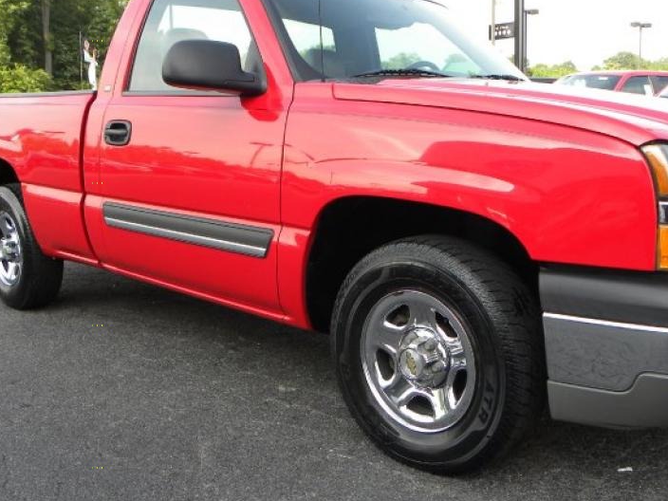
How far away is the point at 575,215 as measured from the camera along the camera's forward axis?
195 cm

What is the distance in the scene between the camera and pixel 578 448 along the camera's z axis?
8.39 ft

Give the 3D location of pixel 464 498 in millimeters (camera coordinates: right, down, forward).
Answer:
(403, 763, 2259)

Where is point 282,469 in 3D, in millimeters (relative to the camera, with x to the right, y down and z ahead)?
(-170, 729, 2494)

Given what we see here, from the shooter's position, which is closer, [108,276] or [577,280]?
[577,280]

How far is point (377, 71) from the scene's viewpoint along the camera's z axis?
2.93 metres

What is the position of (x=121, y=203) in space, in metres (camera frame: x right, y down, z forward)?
(-0.97, -0.22, 3.42)

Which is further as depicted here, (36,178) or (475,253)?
(36,178)

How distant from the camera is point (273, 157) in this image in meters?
2.69

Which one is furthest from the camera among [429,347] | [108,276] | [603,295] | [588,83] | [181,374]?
[588,83]

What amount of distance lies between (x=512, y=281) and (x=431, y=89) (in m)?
0.70

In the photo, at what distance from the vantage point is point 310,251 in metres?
2.66

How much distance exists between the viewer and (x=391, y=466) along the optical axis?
8.17ft

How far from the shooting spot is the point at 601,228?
75.7 inches

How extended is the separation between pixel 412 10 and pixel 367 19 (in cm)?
36

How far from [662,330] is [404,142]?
949mm

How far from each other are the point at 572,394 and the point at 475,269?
1.49ft

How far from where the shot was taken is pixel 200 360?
359 cm

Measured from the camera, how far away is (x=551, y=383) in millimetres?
2088

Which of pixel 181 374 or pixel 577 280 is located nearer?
pixel 577 280

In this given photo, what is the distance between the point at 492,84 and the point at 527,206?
0.77m

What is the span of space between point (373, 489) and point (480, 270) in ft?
2.55

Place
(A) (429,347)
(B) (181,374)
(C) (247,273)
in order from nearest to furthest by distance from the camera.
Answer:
(A) (429,347) → (C) (247,273) → (B) (181,374)
